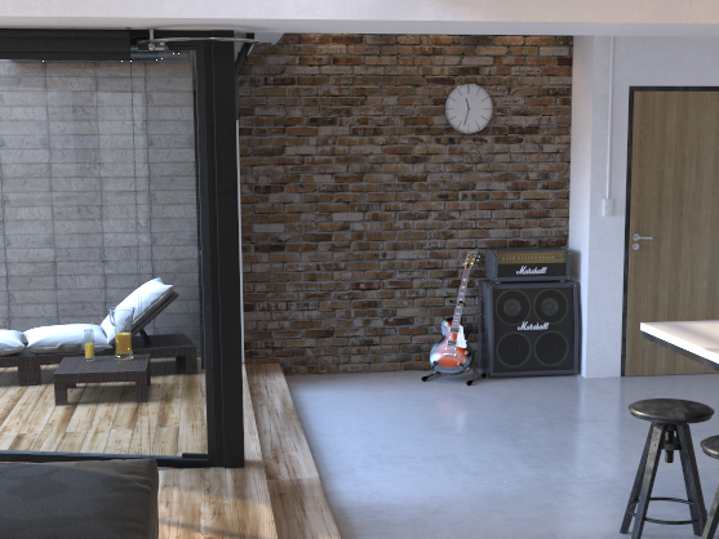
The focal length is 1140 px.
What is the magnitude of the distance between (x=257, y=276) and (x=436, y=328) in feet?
4.66

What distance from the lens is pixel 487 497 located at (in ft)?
18.5

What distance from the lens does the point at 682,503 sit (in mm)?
5499

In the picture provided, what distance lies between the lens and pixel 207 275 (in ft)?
17.7

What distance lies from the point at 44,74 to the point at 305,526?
2435 millimetres

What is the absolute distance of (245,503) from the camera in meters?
4.93

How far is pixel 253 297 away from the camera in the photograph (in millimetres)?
8508

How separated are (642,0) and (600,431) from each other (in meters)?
2.88

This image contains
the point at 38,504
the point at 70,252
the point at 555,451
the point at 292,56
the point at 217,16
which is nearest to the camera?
the point at 38,504

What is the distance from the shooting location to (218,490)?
202 inches

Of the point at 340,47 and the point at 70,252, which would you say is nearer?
the point at 70,252

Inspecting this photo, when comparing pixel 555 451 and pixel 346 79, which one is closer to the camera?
pixel 555 451

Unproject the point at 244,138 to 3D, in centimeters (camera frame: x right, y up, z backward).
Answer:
(-83, 95, -837)

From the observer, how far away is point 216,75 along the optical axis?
526cm

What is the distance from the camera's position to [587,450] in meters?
6.46

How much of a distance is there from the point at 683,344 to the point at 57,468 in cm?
261

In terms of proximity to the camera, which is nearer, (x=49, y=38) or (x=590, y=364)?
(x=49, y=38)

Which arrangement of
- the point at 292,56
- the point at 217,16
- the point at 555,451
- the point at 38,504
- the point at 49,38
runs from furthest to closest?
the point at 292,56
the point at 555,451
the point at 49,38
the point at 217,16
the point at 38,504

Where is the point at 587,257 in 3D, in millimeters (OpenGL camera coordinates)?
(1670, 88, -8350)

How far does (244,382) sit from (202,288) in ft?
6.89

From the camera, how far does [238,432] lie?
17.9 ft

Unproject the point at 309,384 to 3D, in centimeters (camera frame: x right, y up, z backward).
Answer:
(-37, -84, -829)

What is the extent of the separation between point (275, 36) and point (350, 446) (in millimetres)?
2847
